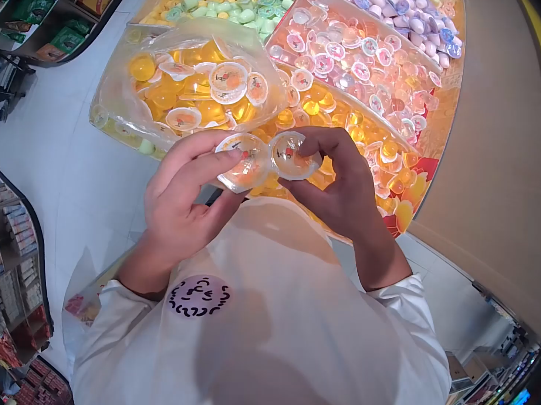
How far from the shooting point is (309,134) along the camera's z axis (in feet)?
0.65

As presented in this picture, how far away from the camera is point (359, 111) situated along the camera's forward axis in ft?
1.56

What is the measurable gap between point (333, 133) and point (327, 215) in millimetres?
80

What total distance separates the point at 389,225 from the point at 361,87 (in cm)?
31.6

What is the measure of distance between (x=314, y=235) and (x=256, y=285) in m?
0.14

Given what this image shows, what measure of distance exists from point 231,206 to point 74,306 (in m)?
1.00

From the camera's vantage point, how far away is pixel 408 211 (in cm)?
44.5

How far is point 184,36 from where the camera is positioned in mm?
245

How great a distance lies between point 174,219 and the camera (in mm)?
160

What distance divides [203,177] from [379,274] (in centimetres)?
28.5

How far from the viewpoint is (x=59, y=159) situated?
1253 millimetres

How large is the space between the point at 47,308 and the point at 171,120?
10.944 feet

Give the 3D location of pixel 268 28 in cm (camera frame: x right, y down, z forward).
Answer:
(0.9, -44.3, 45.5)

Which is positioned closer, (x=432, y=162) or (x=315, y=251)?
(x=315, y=251)

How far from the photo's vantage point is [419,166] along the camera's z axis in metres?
0.46

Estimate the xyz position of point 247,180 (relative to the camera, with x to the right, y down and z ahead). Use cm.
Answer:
(-1.9, -1.9, 18.9)

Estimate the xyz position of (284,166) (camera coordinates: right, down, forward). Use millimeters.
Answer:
(13, -33, 208)

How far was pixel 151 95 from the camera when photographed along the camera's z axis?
25.8 cm

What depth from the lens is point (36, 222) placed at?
4.295 feet
